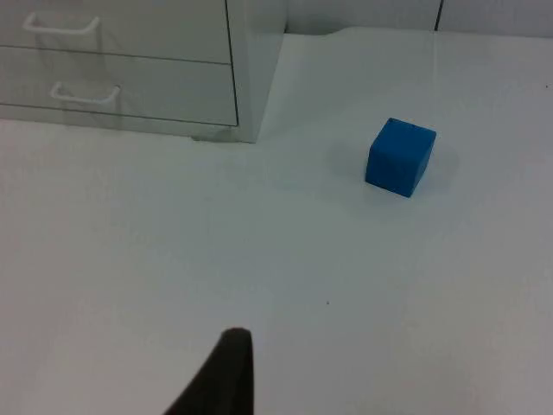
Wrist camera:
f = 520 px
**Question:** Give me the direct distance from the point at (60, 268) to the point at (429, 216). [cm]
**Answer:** The distance is about 34.3 centimeters.

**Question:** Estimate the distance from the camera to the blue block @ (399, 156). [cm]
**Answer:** It's 48.8 centimeters away.

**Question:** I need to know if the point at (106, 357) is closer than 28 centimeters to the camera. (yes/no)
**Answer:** no

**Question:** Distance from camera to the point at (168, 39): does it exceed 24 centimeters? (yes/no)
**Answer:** yes

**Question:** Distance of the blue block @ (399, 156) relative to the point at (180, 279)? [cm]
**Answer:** Close to 22.9 centimeters.

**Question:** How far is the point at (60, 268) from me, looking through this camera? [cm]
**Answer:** Depth: 47.2 centimeters.

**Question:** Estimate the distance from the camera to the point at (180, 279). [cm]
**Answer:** Its depth is about 46.3 centimeters.

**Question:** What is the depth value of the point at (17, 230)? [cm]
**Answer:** The point at (17, 230) sits about 50.1 centimeters away.

